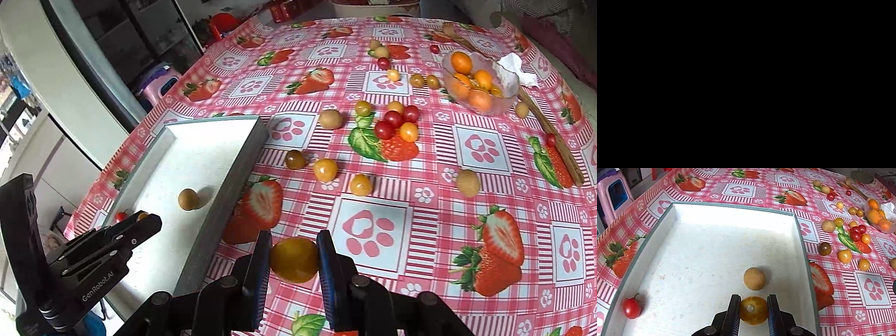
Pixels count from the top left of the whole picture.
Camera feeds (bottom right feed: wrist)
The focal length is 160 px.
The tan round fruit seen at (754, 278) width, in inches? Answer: 1.0 in
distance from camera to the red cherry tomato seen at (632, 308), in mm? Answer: 134 mm
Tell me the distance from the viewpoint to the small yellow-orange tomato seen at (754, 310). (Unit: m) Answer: 0.113 m
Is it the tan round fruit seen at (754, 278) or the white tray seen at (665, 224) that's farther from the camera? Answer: the white tray
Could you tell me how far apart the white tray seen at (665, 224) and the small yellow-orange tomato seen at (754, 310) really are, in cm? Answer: 20.0 cm
